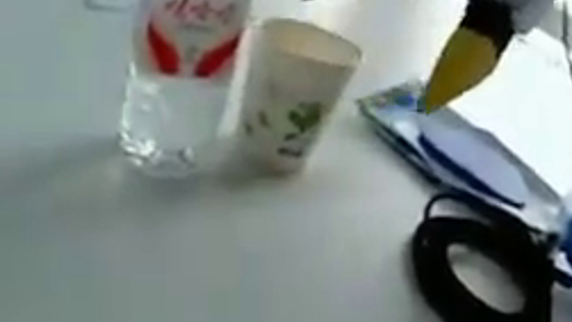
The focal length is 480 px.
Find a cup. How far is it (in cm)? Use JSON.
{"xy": [301, 62], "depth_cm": 25.8}
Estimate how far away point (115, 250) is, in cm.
21.8
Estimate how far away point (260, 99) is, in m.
0.280
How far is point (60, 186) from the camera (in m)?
0.241
